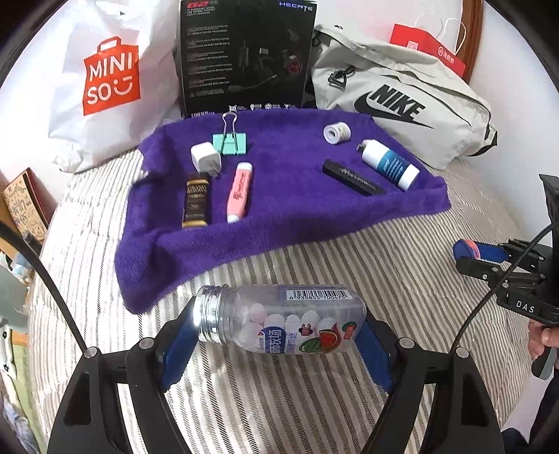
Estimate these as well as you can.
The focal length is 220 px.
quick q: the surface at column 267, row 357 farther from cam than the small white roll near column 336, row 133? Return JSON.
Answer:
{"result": false}
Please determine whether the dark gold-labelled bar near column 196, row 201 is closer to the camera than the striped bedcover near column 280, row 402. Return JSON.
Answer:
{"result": false}
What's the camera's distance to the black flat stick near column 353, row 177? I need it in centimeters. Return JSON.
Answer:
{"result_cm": 22.5}
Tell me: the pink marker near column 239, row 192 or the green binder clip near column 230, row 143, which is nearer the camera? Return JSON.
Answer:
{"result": "pink marker"}
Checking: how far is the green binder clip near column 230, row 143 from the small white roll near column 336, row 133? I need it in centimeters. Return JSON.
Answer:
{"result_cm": 15.0}
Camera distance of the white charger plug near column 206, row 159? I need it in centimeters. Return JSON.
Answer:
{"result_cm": 20.6}
